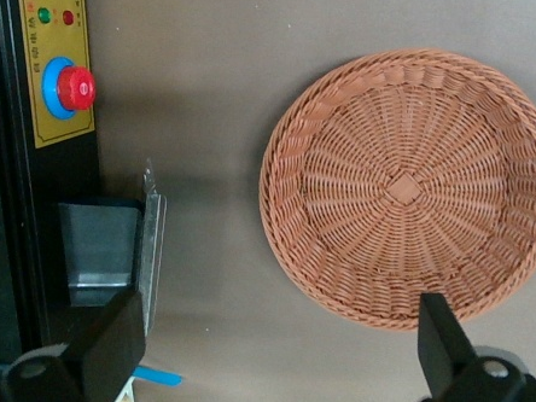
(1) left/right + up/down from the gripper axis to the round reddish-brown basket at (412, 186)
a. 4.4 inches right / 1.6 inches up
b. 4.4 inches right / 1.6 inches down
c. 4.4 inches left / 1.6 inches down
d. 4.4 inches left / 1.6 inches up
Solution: b
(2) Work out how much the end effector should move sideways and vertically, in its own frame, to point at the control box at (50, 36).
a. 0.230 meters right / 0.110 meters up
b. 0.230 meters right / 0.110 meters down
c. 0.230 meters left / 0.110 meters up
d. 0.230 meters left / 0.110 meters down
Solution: c
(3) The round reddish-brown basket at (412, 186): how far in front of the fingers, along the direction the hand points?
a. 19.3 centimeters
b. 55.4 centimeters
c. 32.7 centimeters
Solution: c
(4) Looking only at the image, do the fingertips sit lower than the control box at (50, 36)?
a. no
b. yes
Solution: b
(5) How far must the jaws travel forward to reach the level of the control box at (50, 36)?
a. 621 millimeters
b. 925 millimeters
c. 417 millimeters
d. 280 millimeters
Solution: d
